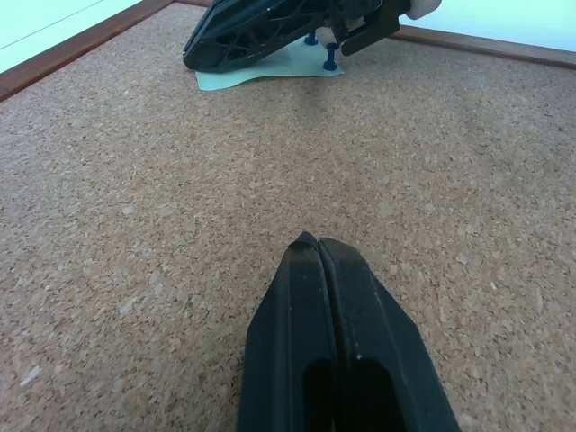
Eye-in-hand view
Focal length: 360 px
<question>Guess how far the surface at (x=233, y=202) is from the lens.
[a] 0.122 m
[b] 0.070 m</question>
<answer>a</answer>
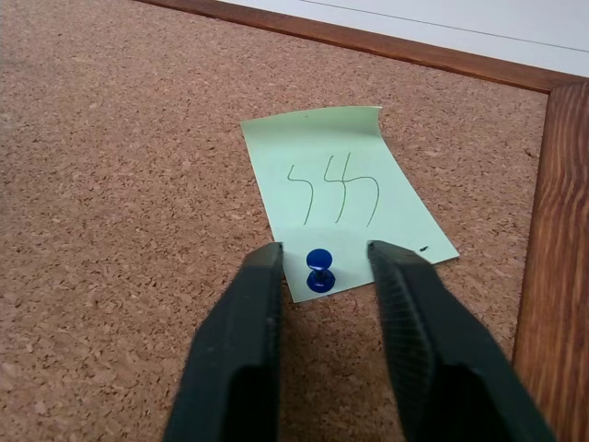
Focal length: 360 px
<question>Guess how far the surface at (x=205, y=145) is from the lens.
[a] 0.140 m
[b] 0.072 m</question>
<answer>a</answer>
